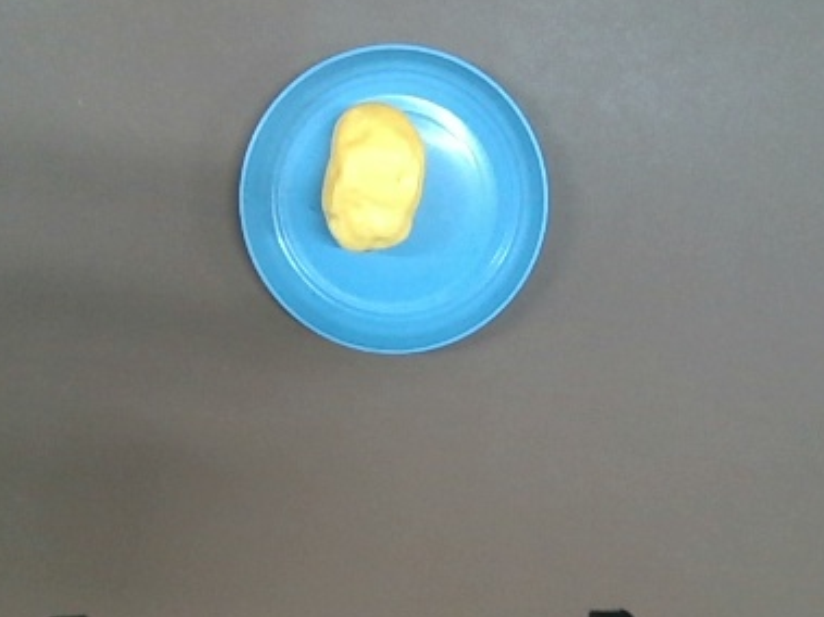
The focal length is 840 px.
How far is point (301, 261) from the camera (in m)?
0.57
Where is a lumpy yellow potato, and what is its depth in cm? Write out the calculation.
Location: (375, 177)
Endpoints: (360, 251), (389, 106)
Span in pixels = sqrt((389 - 360)^2 + (251 - 106)^2) = 148 px
Physical span ≈ 9.1 cm
Distance = focal length * physical span / span in pixels = 840 * 9.1 / 148 = 51.6 cm
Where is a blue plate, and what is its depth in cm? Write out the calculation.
Location: (414, 296)
Endpoints: (285, 90), (504, 308)
Span in pixels = sqrt((504 - 285)^2 + (308 - 90)^2) = 309 px
Physical span ≈ 19.8 cm
Distance = focal length * physical span / span in pixels = 840 * 19.8 / 309 = 53.8 cm
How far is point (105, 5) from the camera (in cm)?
53.8
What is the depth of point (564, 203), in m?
0.56
